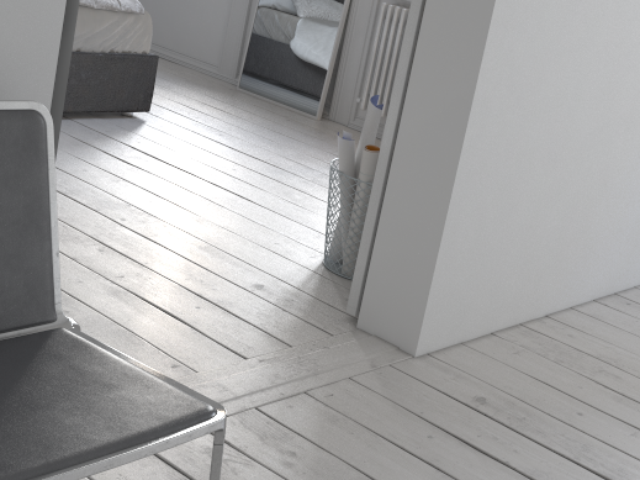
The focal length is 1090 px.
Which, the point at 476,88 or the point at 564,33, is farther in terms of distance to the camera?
the point at 564,33

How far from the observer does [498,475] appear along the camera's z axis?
2595mm

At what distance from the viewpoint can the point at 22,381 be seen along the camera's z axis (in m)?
1.63

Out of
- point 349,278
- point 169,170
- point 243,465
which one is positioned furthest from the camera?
point 169,170

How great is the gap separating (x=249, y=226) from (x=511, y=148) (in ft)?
3.99

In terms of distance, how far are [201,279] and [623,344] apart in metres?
1.39

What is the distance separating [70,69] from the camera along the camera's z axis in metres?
4.96

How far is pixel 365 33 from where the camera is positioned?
237 inches

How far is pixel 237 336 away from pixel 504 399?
75 centimetres

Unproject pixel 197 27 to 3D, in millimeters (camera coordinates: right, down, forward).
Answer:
(-776, -1348, 6941)

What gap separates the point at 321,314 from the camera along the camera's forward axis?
11.0ft

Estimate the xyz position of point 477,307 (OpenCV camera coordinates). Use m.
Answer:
(0.48, 0.21, 3.35)

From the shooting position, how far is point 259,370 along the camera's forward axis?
288cm

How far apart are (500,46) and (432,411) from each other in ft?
3.27

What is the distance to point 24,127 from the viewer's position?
1773 millimetres

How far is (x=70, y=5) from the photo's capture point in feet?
6.35

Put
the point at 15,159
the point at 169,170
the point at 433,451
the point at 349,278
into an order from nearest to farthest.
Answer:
1. the point at 15,159
2. the point at 433,451
3. the point at 349,278
4. the point at 169,170

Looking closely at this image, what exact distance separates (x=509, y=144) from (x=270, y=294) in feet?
2.87

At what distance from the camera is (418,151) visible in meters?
3.08

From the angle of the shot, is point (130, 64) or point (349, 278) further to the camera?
point (130, 64)

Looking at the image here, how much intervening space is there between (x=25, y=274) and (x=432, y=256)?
1.50m

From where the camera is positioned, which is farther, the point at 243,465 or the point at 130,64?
the point at 130,64

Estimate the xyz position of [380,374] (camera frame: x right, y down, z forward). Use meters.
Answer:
(0.17, 0.36, 3.01)
